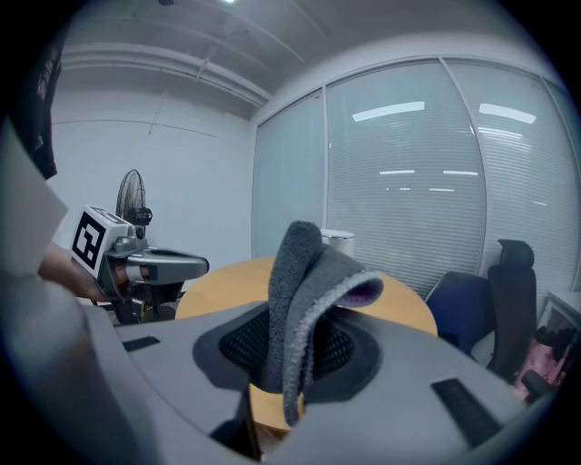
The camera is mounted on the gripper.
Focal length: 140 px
Q: please estimate depth for pixel x=237, y=224
(Unit: inches) Number only.
A: 70.6
Q: How far does the camera sit from pixel x=242, y=290 (inches)? Number only.
A: 19.6
Q: How far from the camera would you say pixel x=293, y=288 is (inches)? Number only.
A: 3.1
Q: Compute the depth of pixel x=289, y=140 in camera coordinates. (Unit: inches) Number only.
A: 50.9
Q: Please tell me the depth of pixel x=235, y=113 as seen from the camera. (Unit: inches) Number only.
A: 62.5
